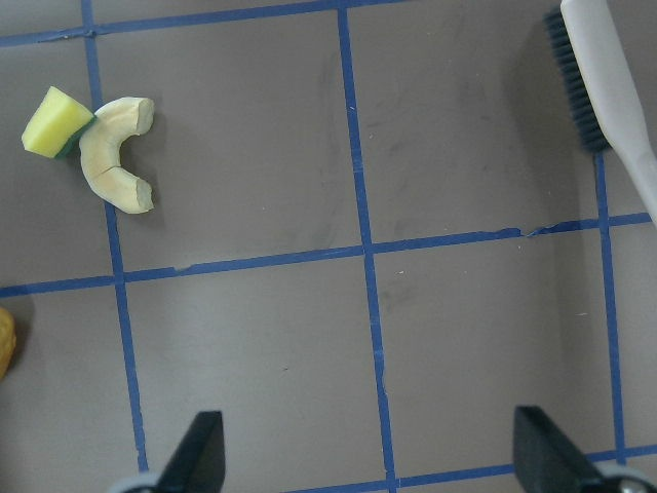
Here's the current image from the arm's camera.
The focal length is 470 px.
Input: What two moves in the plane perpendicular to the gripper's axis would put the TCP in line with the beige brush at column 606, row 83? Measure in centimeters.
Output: 22.7 centimeters to the right / 17.6 centimeters up.
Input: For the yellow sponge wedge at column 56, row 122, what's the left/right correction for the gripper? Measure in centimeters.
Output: 25.0 centimeters to the left.
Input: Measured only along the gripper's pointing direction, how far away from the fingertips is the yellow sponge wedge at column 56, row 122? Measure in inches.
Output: 10.4 inches.
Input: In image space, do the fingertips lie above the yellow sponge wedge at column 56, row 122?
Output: No.
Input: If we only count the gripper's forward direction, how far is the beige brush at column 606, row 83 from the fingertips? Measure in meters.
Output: 0.267 meters.
